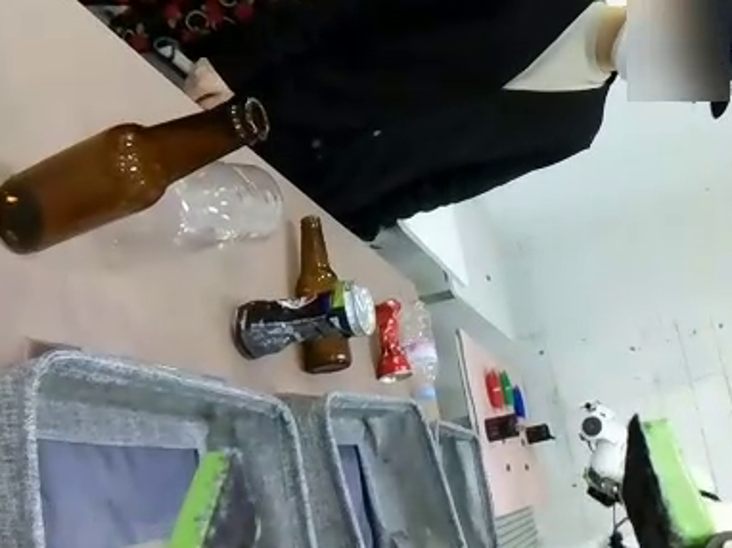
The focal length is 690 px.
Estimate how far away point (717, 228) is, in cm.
338.7
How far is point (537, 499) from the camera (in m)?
2.738
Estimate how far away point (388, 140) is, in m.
1.063
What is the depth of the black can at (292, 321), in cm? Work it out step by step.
Physical span: about 13.9 cm
Opposite edges: (233, 334), (374, 304)
Apparent span = sqrt((374 - 233)^2 + (334 - 304)^2) = 144 px
Depth = focal length * physical span / apparent span = 690 * 13.9 / 144 = 66.6 cm
